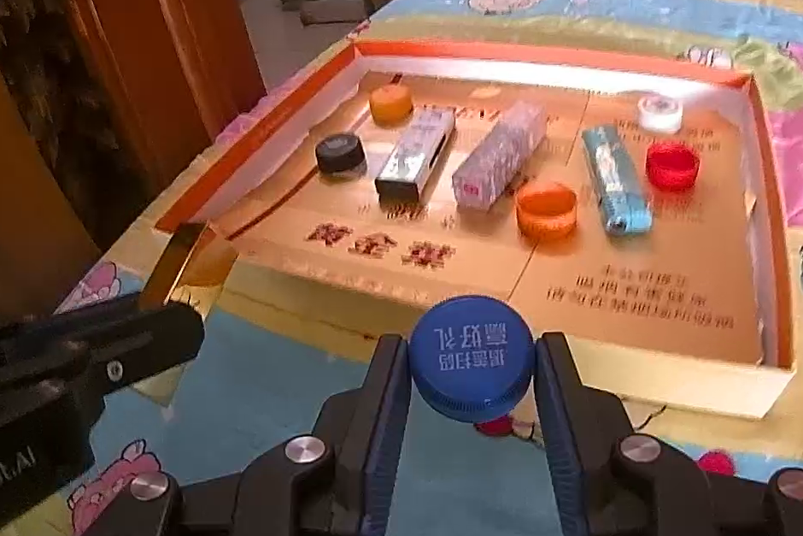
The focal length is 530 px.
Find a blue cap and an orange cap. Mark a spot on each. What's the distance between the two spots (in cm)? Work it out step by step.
Blue cap: at (472, 347), depth ≈ 11.6 cm
Orange cap: at (544, 204), depth ≈ 26.0 cm
Offset in the image plane ≈ 4.9 cm
Depth offset = 26.0 − 11.6 = 14.4 cm
Distance = √(offset in the image plane² + depth offset²) = √(4.9² + 14.4²) = 15.2 cm
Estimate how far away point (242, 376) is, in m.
0.209
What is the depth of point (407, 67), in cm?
39.4
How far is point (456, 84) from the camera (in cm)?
38.1
